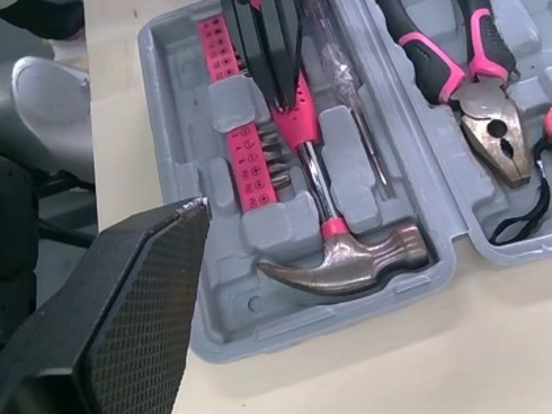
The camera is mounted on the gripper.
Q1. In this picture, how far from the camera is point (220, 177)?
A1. 0.252 m

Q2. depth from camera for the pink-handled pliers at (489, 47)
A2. 0.236 m

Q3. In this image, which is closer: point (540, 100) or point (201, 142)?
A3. point (540, 100)

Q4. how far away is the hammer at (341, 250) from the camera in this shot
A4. 0.223 m

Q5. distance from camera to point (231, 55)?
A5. 0.276 m

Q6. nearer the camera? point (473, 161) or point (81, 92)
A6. point (473, 161)

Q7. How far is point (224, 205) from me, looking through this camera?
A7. 0.247 m

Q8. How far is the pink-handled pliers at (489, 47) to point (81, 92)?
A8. 0.331 m

